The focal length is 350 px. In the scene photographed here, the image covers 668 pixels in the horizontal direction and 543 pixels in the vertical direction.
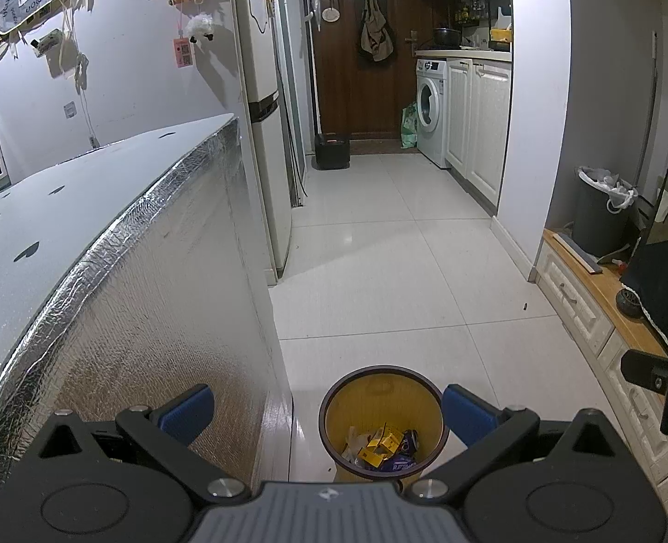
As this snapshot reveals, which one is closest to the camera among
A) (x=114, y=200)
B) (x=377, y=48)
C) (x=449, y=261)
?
(x=114, y=200)

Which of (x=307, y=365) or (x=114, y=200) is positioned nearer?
(x=114, y=200)

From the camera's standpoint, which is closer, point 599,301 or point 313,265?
point 599,301

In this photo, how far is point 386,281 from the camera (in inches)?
53.34

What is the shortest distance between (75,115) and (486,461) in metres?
1.42

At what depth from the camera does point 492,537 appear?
0.130 ft

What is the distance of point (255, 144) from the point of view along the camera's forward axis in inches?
42.42

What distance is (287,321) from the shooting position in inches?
47.10

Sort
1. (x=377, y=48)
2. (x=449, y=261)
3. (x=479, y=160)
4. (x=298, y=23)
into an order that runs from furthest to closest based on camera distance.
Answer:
(x=377, y=48) → (x=298, y=23) → (x=479, y=160) → (x=449, y=261)

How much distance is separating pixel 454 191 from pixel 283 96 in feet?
3.89

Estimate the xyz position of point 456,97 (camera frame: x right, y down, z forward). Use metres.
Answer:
(0.767, -1.113, 1.886)

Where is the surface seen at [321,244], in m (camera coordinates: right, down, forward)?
(-0.059, -0.127, 1.610)

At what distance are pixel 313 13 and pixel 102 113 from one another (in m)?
2.03

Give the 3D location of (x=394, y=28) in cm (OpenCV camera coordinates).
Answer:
(53.0, -215.3, 245.6)

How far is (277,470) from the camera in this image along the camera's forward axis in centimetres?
58.4

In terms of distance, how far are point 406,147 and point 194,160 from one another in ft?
9.41

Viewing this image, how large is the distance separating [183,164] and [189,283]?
114mm

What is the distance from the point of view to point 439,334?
110.3 centimetres

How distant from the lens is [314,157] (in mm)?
2661

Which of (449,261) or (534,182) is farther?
(449,261)

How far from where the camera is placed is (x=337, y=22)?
2.41 meters

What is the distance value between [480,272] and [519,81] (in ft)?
2.86

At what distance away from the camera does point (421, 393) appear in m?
0.66
